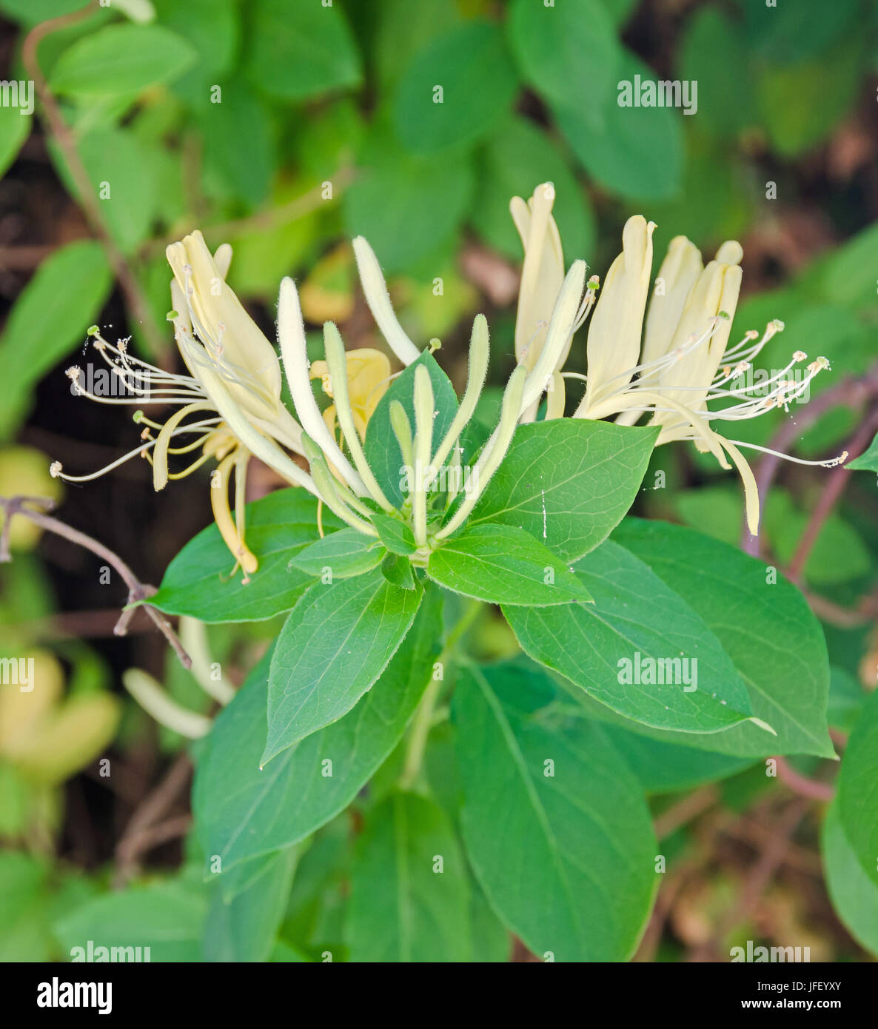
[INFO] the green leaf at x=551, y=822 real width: 1.2 in
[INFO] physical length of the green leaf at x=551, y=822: 2.1 in
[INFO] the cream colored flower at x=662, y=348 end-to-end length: 2.1 in
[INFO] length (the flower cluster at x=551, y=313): 4.3 in
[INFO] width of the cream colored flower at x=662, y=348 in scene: 1.2 in
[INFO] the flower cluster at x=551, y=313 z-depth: 8.1 in
